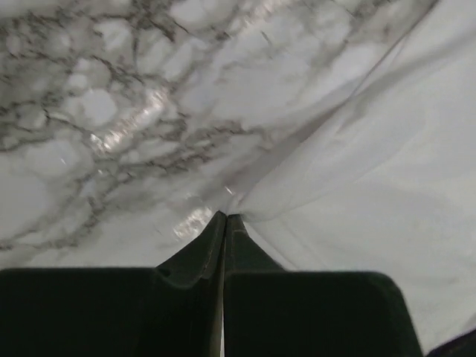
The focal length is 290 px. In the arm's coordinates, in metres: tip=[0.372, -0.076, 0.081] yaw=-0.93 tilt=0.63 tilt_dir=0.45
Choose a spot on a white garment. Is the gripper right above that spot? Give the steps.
White garment: at (375, 193)
Spot straight below the gripper: (219, 185)
Error right in the image ~ 0.125 m
Error up in the image ~ -0.012 m
Image right, in the arm's axes = (cos(yaw), sin(yaw)) = (cos(-0.93), sin(-0.93)) = (0.598, -0.802)
Image up, in the arm's axes = (-sin(yaw), cos(yaw)) = (0.802, 0.598)
Move = error right * image right + error up * image up = 0.125 * (0.598, -0.802) + (-0.012) * (0.802, 0.598) = (0.065, -0.107) m
Goal = tip + move = (0.372, -0.076) + (0.065, -0.107) = (0.437, -0.183) m
Length of the move = sqrt(0.065**2 + (-0.107)**2) = 0.125 m
Lined up (within 0.02 m)? 0.125 >= 0.02, so no
